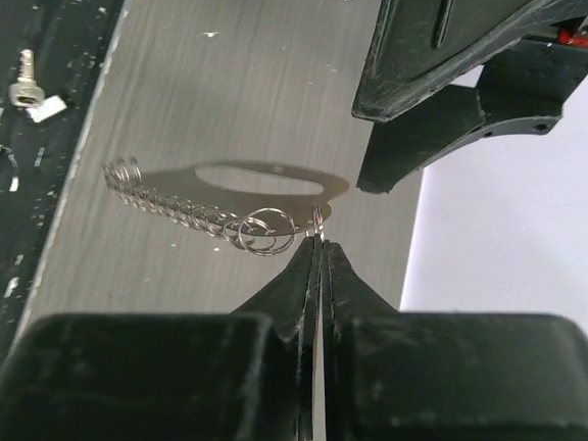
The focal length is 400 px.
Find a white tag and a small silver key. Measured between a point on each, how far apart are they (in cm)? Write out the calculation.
White tag: pixel (53, 105), depth ≈ 38.1 cm
Small silver key: pixel (26, 95), depth ≈ 36.3 cm
Gap in the image plane ≈ 1.4 cm
Depth gap = 38.1 − 36.3 = 1.8 cm
Straight-line distance = √(gap in the image plane² + depth gap²) = √(1.4² + 1.8²) = 2.3 cm
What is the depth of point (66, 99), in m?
0.390
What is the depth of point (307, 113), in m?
0.648
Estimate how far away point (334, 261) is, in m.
0.116
